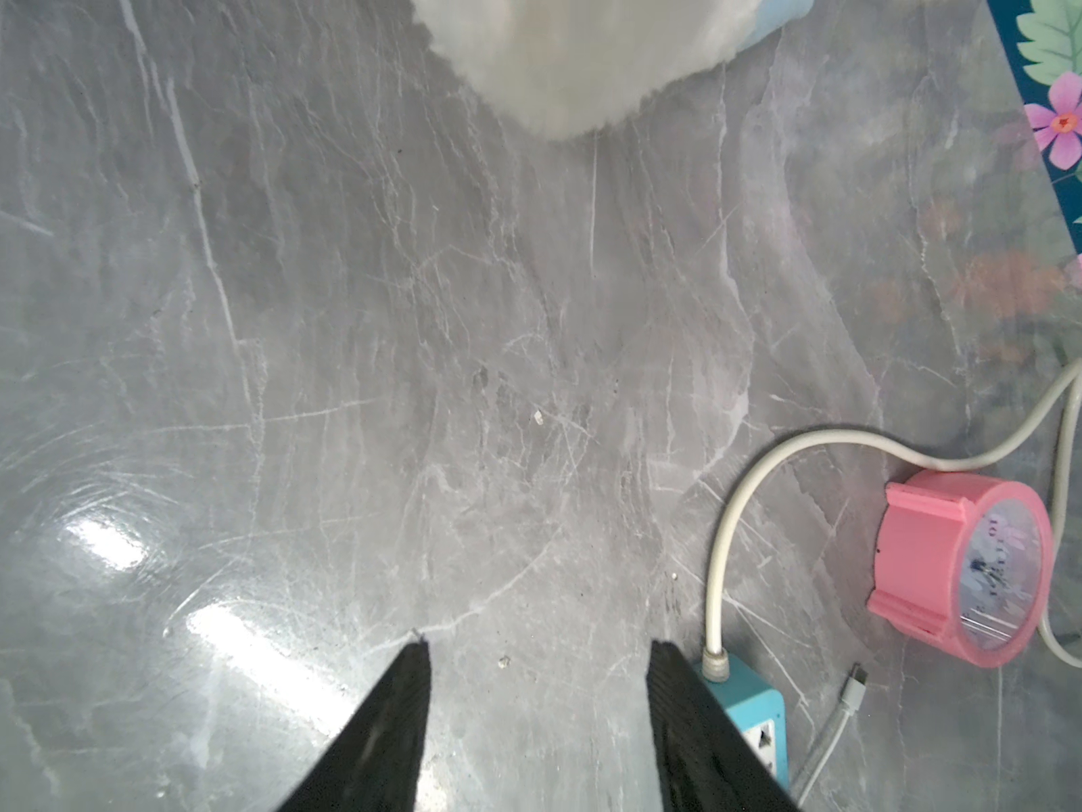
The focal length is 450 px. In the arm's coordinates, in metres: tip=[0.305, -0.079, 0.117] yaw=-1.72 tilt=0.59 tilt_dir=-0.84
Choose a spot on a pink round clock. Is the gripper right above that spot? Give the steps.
Pink round clock: pixel (959, 563)
Going straight down, the gripper lands at: (452, 530)
Gap right in the image ≈ 0.268 m
Gap up in the image ≈ -0.035 m
Image right, in the arm's axes = (cos(yaw), sin(yaw)) = (cos(-1.72), sin(-1.72)) = (-0.149, -0.989)
Image up, in the arm's axes = (-sin(yaw), cos(yaw)) = (0.989, -0.149)
Move = gap right × image right + gap up × image up = 0.268 × (-0.149, -0.989) + (-0.035) × (0.989, -0.149) = (-0.075, -0.260) m
New position = tip + move = (0.305, -0.079) + (-0.075, -0.260) = (0.230, -0.339) m
Distance to move = √((-0.075)² + (-0.260)²) = 0.271 m
Lined up (within 0.02 m)? 0.271 ≥ 0.02, so no
